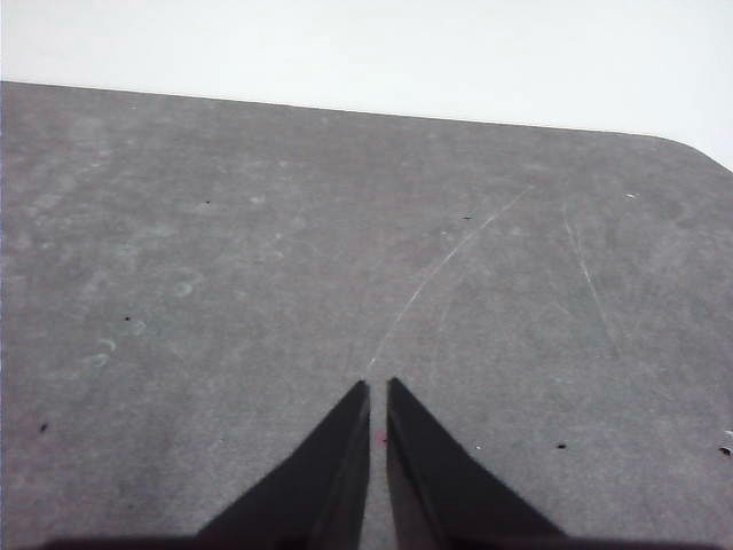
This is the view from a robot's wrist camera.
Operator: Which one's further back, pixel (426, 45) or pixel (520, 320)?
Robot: pixel (426, 45)
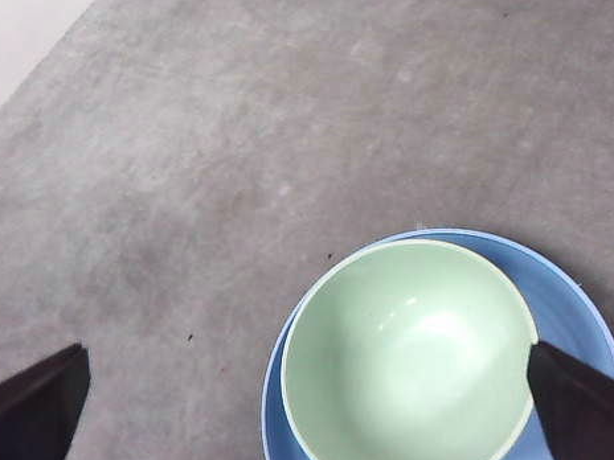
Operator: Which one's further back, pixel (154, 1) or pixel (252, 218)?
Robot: pixel (154, 1)
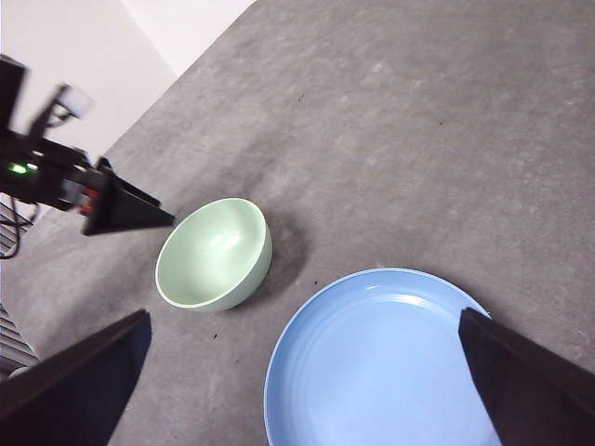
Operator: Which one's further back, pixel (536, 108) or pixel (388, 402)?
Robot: pixel (536, 108)
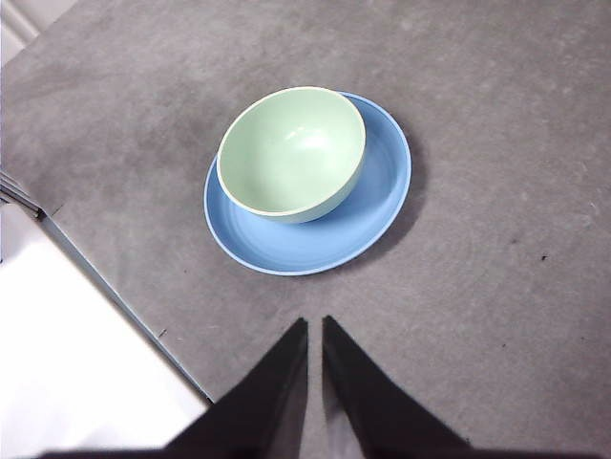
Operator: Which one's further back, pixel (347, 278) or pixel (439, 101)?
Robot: pixel (439, 101)
